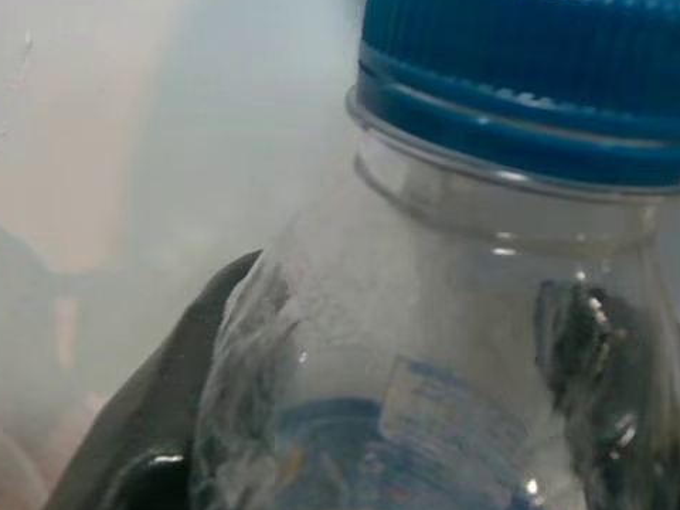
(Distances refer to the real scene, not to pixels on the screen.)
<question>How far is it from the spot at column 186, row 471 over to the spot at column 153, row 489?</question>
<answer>Around 0.4 cm.</answer>
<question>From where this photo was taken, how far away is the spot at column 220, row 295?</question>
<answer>Around 7.7 cm.</answer>
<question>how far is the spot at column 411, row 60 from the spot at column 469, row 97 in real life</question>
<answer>Around 0.7 cm.</answer>
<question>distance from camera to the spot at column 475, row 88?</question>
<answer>Around 5.7 cm.</answer>
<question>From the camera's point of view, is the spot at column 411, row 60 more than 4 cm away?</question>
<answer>Yes.</answer>
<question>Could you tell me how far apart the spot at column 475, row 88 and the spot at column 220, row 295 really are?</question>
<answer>Around 4.2 cm.</answer>
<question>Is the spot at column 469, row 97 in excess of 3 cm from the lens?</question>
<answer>Yes.</answer>
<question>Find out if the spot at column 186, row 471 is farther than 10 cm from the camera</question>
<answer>No.</answer>
